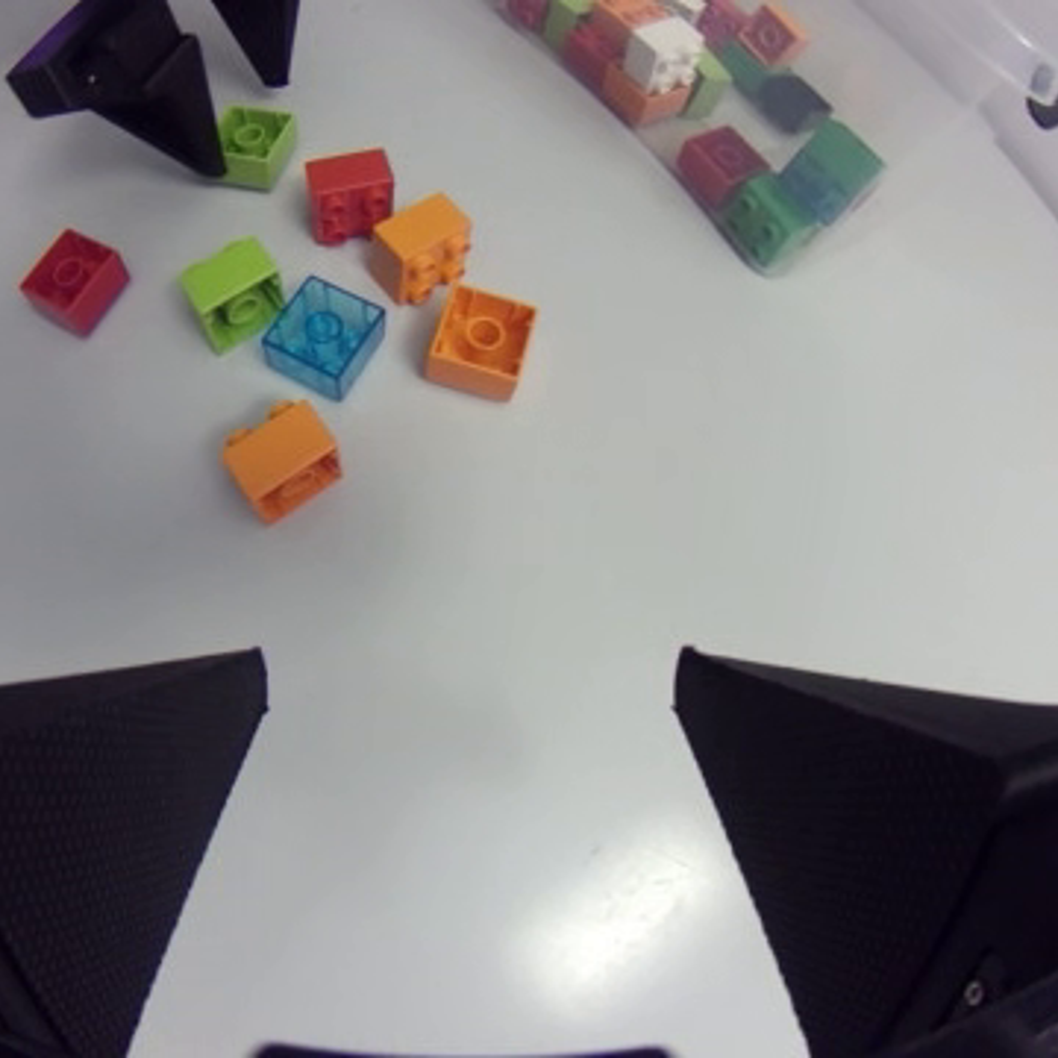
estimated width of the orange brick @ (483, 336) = 0.032 m.
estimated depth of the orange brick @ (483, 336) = 0.234 m.
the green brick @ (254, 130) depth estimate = 0.245 m.
